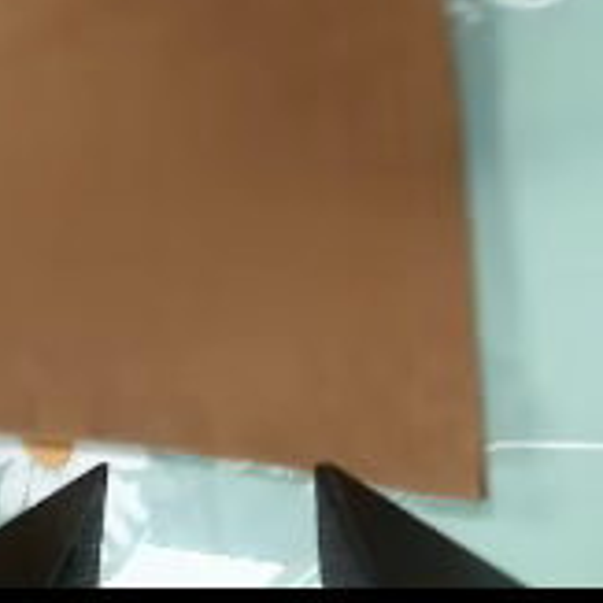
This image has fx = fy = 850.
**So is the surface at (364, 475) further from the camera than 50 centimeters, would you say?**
No

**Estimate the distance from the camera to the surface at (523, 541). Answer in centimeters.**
~26.2 centimeters

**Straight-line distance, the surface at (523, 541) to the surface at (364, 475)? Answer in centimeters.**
~5.3 centimeters

